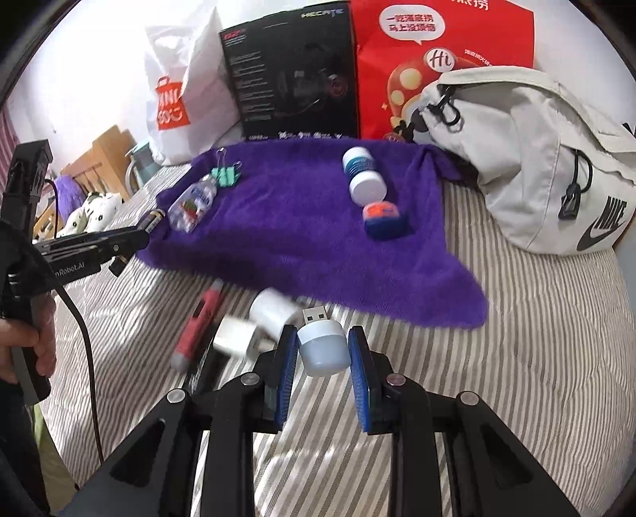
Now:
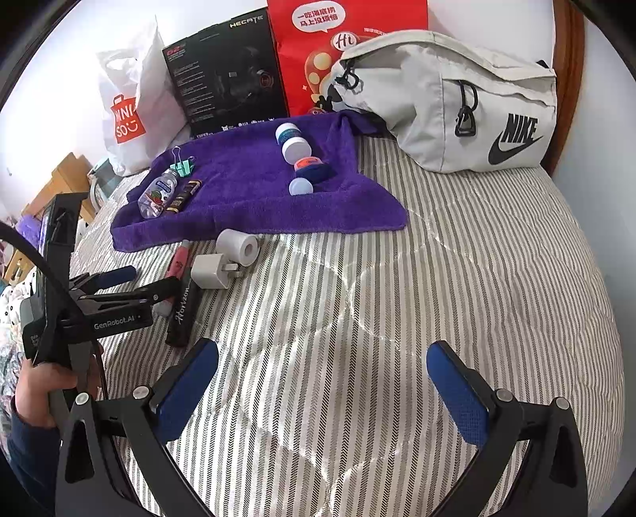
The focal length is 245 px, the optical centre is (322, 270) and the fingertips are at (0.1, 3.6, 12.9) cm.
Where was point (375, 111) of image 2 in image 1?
[473, 160]
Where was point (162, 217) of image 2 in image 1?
[194, 237]
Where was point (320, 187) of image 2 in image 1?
[393, 246]
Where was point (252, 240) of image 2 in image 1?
[297, 316]
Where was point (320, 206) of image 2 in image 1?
[395, 286]
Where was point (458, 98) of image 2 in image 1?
[569, 171]
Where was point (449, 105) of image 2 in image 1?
[558, 177]
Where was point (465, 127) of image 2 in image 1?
[569, 209]
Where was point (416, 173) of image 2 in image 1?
[500, 245]
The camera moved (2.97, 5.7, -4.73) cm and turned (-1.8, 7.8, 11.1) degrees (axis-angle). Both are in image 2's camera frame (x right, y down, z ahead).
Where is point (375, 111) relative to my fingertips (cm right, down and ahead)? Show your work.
Same point in image 1: (473, 160)
Lens distortion: too large to triangulate
Estimated depth ~ 23.5 cm
Right of the camera ~ 6.1 cm
Down from the camera ~ -18.4 cm
From the fingertips = (right, down, depth) - fingertips = (6.1, -18.4, 23.5) - (0.1, 3.6, 12.9) = (6.0, -22.0, 10.6) cm
Is that point where the fingertips would close? no
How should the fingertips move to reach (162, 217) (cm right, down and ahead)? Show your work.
Same point in image 1: (194, 237)
Lens distortion: too large to triangulate
Estimated depth ~ 22.9 cm
Right of the camera ~ -18.1 cm
Down from the camera ~ -6.0 cm
From the fingertips = (right, down, depth) - fingertips = (-18.1, -6.0, 22.9) - (0.1, 3.6, 12.9) = (-18.2, -9.6, 10.0) cm
Is that point where the fingertips would close? no
